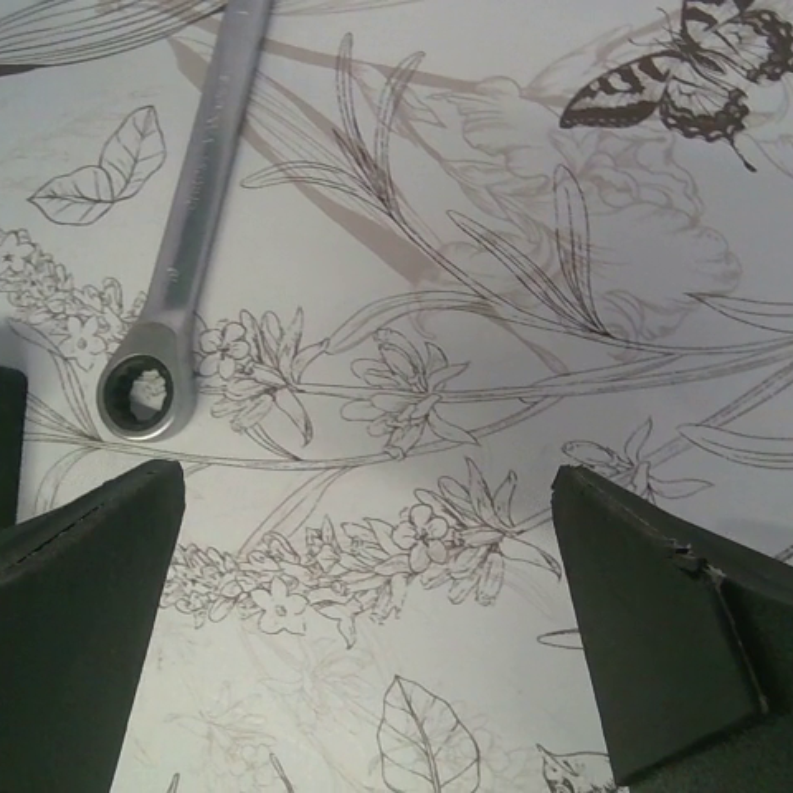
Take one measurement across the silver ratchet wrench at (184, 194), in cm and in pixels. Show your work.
Physical span ≈ 16.2 cm
Edges: (138, 439), (213, 48)
Apparent span = √((213 − 138)² + (439 − 48)²) = 398 px
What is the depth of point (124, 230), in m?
0.262
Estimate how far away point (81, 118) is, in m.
0.273
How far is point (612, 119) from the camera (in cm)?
22.7
